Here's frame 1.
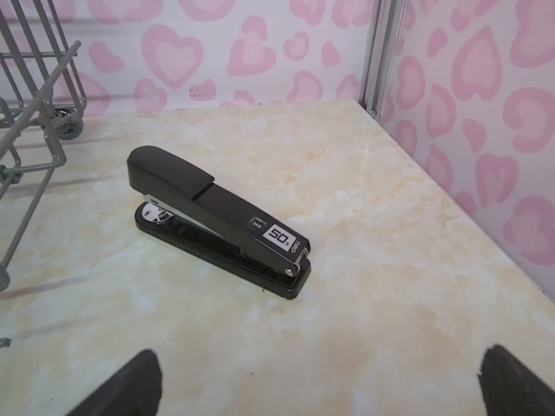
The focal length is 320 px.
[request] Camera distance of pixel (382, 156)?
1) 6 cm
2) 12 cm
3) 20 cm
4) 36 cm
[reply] 4)
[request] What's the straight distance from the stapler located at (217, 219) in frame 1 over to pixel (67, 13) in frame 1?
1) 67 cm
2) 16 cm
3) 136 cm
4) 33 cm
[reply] 4)
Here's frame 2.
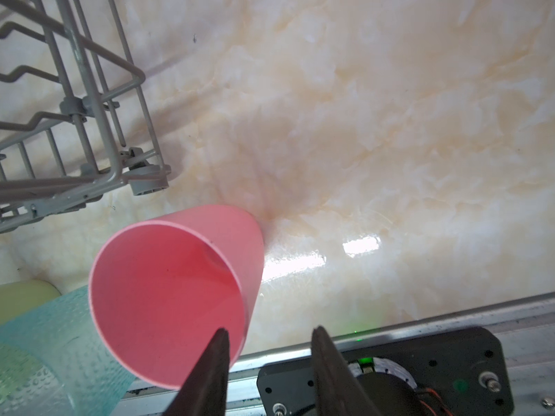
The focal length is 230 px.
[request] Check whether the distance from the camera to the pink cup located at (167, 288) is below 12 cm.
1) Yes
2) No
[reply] 2)
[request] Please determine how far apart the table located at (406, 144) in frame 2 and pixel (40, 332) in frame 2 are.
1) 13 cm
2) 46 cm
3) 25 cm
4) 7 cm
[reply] 3)
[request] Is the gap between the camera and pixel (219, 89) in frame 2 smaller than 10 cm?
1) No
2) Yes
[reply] 1)
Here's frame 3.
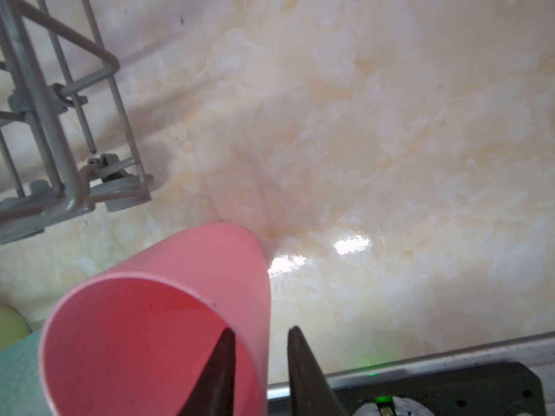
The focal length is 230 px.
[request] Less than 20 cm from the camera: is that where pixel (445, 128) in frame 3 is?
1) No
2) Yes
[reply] 2)
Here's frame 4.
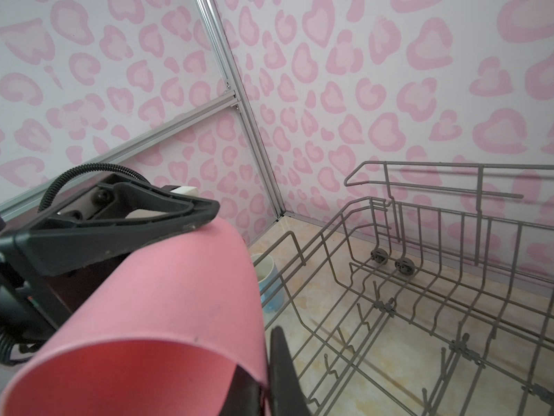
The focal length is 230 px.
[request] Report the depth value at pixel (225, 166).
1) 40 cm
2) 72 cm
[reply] 2)
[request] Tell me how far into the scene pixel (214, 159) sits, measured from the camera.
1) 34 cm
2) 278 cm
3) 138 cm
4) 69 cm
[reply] 4)
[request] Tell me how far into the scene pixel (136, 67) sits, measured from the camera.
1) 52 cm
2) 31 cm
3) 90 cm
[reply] 1)
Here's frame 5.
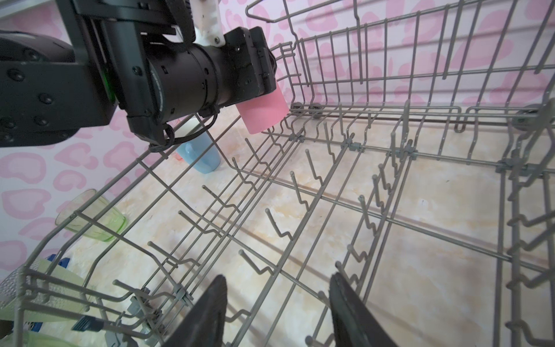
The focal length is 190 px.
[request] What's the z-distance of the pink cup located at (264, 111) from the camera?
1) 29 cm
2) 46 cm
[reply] 1)
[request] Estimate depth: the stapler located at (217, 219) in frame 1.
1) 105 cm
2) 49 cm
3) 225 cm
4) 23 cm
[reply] 4)
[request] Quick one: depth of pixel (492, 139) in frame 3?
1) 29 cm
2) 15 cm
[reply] 2)
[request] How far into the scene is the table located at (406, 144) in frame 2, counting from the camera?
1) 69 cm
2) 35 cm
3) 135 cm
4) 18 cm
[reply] 4)
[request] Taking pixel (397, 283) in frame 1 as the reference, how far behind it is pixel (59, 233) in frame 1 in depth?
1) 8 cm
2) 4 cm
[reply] 2)
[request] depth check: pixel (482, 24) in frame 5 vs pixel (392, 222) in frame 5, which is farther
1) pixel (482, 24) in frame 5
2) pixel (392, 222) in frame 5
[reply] 1)
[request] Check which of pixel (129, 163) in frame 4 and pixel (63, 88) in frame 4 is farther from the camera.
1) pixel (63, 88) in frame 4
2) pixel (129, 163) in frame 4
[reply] 2)
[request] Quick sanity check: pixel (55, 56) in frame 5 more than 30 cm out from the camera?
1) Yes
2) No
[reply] 2)
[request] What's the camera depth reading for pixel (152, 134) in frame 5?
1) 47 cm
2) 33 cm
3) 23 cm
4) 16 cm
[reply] 4)
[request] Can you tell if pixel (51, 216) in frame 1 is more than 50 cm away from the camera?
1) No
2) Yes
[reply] 1)
